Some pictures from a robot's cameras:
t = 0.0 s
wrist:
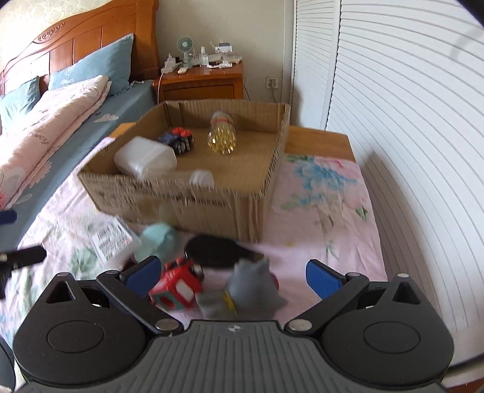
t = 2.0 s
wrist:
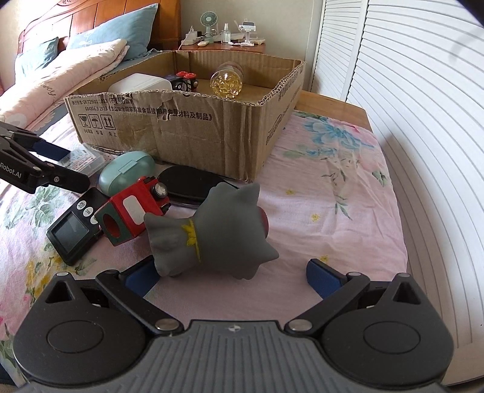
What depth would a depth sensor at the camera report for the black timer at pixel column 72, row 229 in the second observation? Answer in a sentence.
The black timer at pixel column 72, row 229 in the second observation sits 6.2 inches from the camera.
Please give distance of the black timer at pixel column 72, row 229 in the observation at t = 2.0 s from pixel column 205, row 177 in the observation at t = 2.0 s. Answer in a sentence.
The straight-line distance between the black timer at pixel column 72, row 229 in the observation at t = 2.0 s and pixel column 205, row 177 in the observation at t = 2.0 s is 5.0 inches.
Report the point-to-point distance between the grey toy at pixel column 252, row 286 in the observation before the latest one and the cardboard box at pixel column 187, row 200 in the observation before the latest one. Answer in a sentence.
From the grey toy at pixel column 252, row 286 in the observation before the latest one to the cardboard box at pixel column 187, row 200 in the observation before the latest one it is 4.1 inches.
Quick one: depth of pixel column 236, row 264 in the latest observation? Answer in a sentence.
As far as I can tell, pixel column 236, row 264 in the latest observation is 4.9 inches from the camera.
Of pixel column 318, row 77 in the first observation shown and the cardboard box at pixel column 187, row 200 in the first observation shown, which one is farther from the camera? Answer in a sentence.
Of the two, the cardboard box at pixel column 187, row 200 in the first observation shown and pixel column 318, row 77 in the first observation shown, the farther is pixel column 318, row 77 in the first observation shown.
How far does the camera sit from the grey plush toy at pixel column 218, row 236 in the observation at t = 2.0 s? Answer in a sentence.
The distance between the lens and the grey plush toy at pixel column 218, row 236 in the observation at t = 2.0 s is 4.8 inches.
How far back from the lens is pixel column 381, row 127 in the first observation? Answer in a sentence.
Seen from the camera, pixel column 381, row 127 in the first observation lies at a depth of 15.4 inches.
